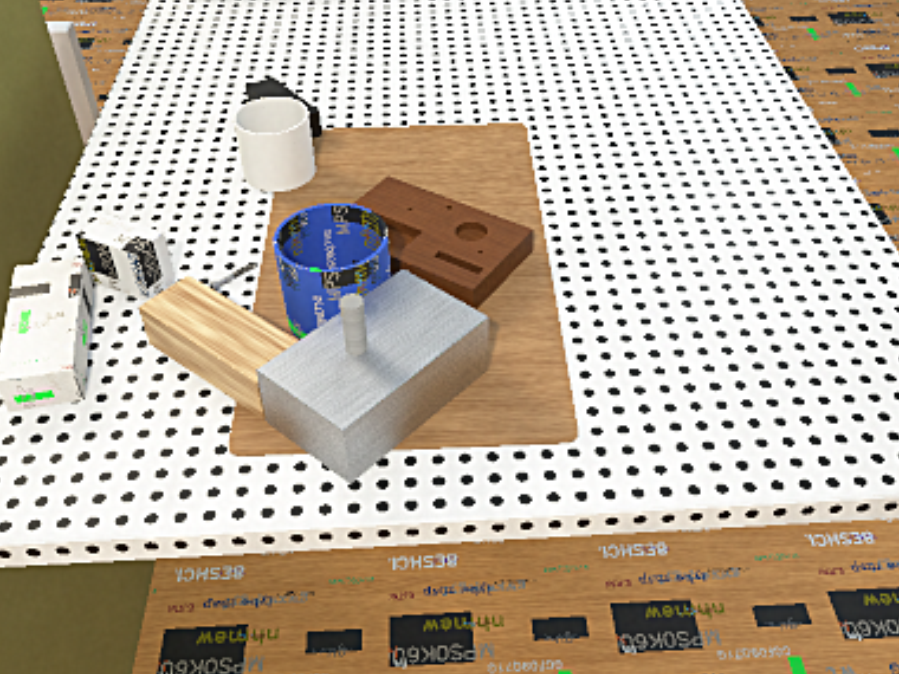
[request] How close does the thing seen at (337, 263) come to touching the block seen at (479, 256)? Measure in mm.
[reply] 16
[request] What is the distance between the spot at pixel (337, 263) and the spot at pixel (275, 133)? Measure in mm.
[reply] 162
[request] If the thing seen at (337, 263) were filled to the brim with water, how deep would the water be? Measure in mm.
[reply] 74
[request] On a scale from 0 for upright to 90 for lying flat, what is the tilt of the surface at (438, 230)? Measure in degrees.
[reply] 90
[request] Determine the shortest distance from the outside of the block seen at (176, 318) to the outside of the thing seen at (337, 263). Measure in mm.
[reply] 27
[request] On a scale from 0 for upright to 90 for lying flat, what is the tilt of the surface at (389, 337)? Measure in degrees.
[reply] 90
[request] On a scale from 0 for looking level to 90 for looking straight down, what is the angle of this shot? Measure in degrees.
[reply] 43
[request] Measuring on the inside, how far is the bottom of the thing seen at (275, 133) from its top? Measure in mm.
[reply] 56
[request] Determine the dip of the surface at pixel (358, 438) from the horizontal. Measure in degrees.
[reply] 90
